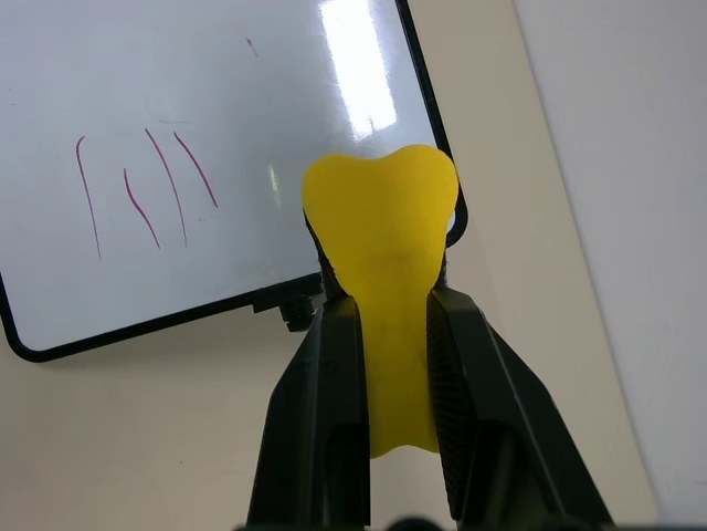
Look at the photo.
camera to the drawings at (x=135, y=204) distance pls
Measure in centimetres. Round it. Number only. 19
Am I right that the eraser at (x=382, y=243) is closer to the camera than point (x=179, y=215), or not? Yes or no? yes
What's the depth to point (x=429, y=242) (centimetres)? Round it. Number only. 9
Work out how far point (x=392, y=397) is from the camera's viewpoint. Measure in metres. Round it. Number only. 0.09
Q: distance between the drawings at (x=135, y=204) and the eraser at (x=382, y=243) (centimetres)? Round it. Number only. 15
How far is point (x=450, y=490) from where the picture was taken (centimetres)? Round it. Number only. 7
